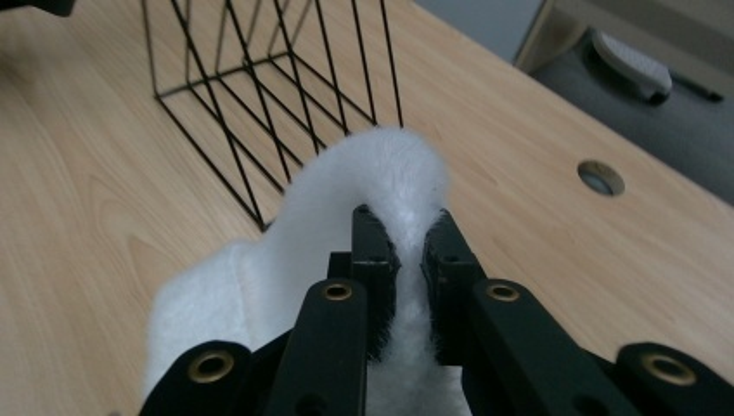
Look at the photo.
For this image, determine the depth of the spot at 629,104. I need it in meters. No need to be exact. 1.53m
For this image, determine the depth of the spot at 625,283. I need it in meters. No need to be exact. 0.31m
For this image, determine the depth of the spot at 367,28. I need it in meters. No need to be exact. 0.49m
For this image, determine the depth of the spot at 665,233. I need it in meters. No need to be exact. 0.35m
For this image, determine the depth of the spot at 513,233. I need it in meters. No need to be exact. 0.32m
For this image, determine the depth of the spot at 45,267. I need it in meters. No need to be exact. 0.25m
